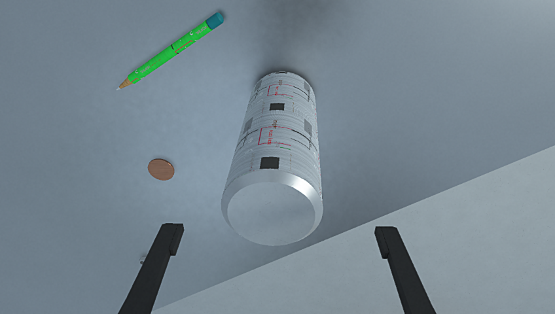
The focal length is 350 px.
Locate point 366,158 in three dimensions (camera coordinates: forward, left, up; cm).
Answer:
(31.6, -8.1, -0.1)

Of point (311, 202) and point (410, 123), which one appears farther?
point (410, 123)

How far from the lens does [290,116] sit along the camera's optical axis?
0.212 meters

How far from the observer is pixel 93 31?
10.38 inches

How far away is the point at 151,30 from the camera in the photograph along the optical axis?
0.855 feet

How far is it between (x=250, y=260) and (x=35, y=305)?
33.3 centimetres

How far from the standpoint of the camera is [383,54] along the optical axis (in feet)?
0.856

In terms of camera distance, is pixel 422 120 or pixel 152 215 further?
pixel 152 215

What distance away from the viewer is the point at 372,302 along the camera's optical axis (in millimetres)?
1531

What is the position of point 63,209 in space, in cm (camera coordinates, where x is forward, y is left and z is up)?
(37.6, 23.1, -5.6)

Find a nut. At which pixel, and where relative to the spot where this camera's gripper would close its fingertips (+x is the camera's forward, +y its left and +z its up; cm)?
(141, 260), offset (26.6, 16.1, -9.3)

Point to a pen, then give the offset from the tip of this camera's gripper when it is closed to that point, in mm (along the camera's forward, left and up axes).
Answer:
[173, 50], offset (114, 78, 109)

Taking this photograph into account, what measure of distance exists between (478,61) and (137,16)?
0.255 metres

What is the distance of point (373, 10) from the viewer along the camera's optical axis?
0.244 m

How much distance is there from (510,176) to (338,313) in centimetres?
93.7

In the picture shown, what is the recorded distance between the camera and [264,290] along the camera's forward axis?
1.525 m

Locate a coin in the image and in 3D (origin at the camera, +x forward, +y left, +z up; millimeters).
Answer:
(161,169), at (334, 111, -12)

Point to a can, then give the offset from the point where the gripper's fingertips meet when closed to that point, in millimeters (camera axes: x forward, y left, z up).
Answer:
(276, 165), offset (24, 1, 26)

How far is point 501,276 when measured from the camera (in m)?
1.381

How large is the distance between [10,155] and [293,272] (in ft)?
4.093

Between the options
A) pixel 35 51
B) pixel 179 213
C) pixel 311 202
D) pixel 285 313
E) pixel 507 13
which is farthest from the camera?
pixel 285 313
